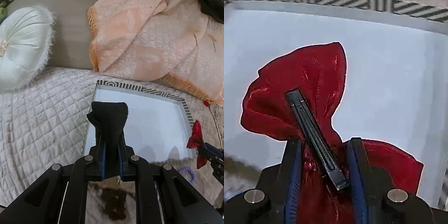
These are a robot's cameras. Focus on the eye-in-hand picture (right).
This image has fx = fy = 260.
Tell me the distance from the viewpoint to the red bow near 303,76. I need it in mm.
130 millimetres
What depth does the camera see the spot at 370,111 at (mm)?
251 millimetres
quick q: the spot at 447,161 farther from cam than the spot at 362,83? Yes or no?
no
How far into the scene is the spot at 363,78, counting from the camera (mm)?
271 millimetres
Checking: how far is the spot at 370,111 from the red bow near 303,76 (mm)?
132 millimetres
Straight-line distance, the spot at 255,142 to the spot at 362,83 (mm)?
124 millimetres
